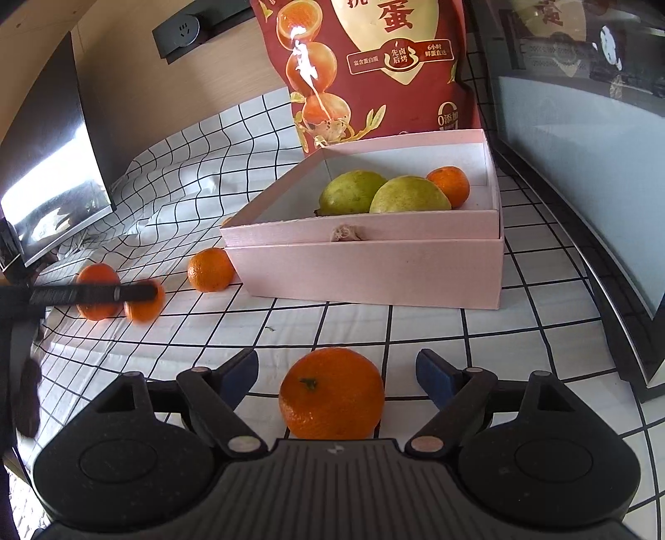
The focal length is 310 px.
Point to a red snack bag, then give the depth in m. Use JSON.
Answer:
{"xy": [374, 71], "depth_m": 0.285}

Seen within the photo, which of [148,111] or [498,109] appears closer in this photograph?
[498,109]

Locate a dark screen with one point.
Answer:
(50, 183)

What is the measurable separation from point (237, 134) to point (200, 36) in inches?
7.84

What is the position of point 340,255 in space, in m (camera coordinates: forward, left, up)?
(0.194, -0.002, 0.016)

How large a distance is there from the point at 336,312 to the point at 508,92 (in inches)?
11.68

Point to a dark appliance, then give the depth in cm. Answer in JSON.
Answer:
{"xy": [582, 125], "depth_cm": 12.8}

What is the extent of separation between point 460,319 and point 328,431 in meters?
0.113

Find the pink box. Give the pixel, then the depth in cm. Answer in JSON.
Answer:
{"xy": [374, 266], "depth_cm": 18.9}

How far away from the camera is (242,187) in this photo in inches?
18.28

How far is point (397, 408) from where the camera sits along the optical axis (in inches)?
5.80

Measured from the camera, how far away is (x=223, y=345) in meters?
0.224

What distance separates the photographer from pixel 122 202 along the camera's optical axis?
0.550 meters

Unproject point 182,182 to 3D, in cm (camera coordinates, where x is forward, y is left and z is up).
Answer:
(48.9, 27.9, 17.8)

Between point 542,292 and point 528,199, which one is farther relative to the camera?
point 528,199

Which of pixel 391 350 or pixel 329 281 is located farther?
pixel 329 281

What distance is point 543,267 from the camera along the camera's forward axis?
19.1cm

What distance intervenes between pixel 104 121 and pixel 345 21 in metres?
0.596

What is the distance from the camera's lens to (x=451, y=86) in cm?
26.6

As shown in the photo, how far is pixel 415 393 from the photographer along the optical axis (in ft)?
0.496

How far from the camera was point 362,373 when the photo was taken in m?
0.116
